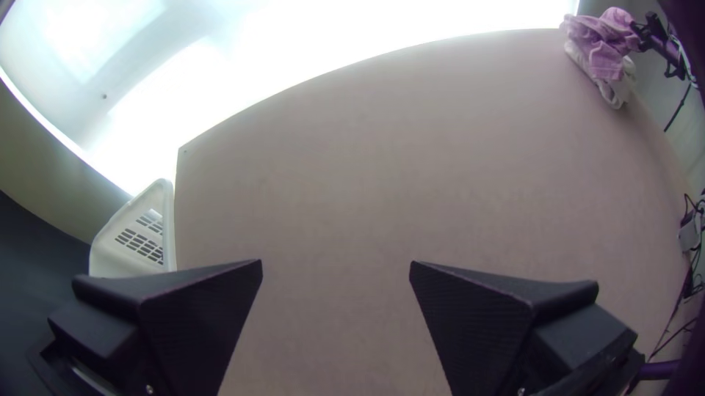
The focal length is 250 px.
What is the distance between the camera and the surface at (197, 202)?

37.8 centimetres

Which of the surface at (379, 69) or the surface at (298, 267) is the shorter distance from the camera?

The surface at (298, 267)

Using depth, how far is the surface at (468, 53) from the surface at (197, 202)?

58.0 centimetres

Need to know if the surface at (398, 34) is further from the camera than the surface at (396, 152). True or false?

True

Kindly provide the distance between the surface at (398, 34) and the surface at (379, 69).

23.2 centimetres

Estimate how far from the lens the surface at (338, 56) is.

55.9 centimetres

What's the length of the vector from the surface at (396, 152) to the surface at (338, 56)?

38.6 centimetres

